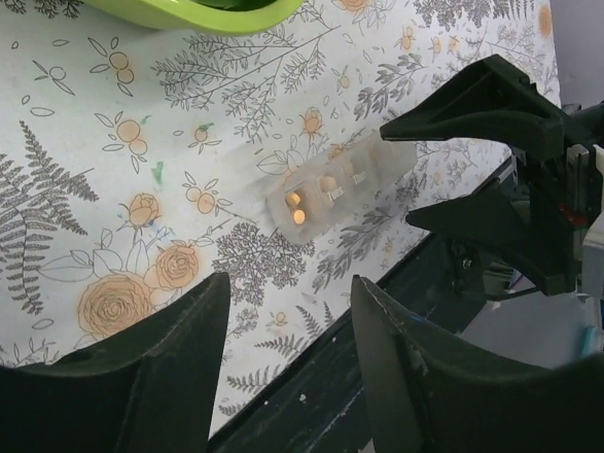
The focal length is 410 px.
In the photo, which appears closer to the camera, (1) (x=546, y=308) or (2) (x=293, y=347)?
(2) (x=293, y=347)

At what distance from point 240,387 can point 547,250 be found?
228 millimetres

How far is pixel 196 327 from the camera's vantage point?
0.101m

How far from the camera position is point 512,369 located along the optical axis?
0.066 metres

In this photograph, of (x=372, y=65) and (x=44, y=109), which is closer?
(x=44, y=109)

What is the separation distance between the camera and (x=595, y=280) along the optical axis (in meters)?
0.191

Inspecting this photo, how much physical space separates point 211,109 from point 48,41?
0.293 ft

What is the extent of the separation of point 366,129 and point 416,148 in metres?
0.063

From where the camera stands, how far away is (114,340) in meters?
0.084

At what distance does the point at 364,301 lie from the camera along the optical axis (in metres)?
0.125

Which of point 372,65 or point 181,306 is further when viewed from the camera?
point 372,65

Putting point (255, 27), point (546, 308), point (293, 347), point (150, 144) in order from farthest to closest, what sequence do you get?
point (546, 308), point (293, 347), point (150, 144), point (255, 27)

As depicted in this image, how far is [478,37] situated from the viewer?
436 mm

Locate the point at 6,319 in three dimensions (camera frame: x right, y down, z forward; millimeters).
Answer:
(-143, 45, 189)

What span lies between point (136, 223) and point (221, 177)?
61mm

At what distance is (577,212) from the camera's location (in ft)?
0.753

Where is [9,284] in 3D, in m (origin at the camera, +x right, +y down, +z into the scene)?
(-0.141, 0.028, 0.189)

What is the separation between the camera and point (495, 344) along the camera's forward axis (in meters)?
0.523

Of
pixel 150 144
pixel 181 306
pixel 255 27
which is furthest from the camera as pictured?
pixel 150 144

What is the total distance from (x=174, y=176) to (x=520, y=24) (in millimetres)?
475

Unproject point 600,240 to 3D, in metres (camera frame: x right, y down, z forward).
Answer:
(0.134, 0.006, 0.181)

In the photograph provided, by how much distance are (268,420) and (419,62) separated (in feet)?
1.099

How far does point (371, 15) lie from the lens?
33.2 centimetres
